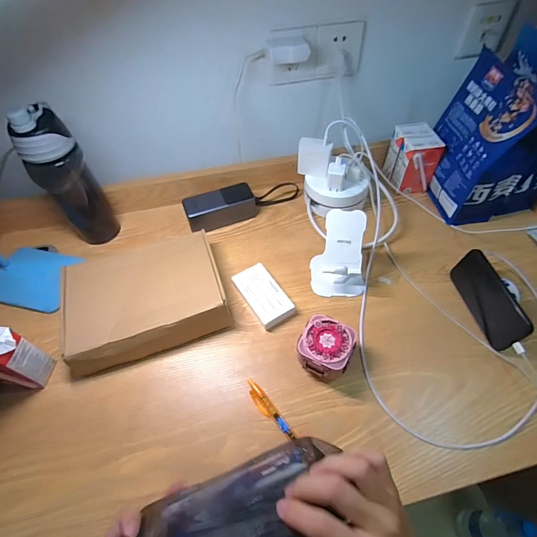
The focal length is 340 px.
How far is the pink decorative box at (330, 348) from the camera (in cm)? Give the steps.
Edges: (340, 321), (313, 376)
Actual size ≈ 8.5 cm
Size in pixels = √((340 - 313)² + (376 - 321)²) = 61 px
Distance = focal length × actual size / size in pixels = 340 × 8.5 / 61 = 47.4 cm
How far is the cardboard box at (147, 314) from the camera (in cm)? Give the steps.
Edges: (61, 327), (220, 277)
Actual size ≈ 25.9 cm
Size in pixels = √((220 - 61)² + (327 - 277)²) = 167 px
Distance = focal length × actual size / size in pixels = 340 × 25.9 / 167 = 52.7 cm
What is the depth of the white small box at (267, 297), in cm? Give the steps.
Edges: (246, 268), (283, 321)
Actual size ≈ 10.2 cm
Size in pixels = √((283 - 246)² + (321 - 268)²) = 65 px
Distance = focal length × actual size / size in pixels = 340 × 10.2 / 65 = 53.4 cm
